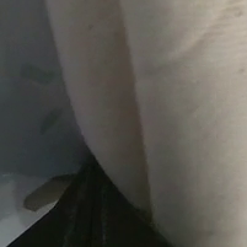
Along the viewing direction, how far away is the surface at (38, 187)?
Roughly 13.7 centimetres
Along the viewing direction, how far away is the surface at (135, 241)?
Roughly 8.8 centimetres
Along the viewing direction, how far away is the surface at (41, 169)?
Roughly 13.1 centimetres
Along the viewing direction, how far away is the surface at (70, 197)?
Roughly 11.4 centimetres
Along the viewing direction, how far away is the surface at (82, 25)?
Roughly 8.6 centimetres
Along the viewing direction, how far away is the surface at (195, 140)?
Roughly 10.0 centimetres
